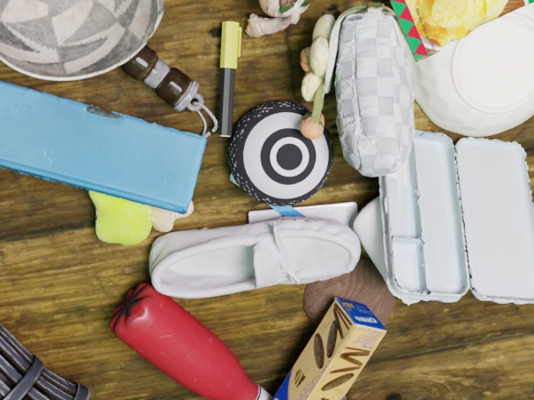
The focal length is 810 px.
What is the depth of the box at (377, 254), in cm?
97.6
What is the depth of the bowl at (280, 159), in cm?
90.0
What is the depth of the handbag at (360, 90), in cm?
85.4
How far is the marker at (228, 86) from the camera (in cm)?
88.9
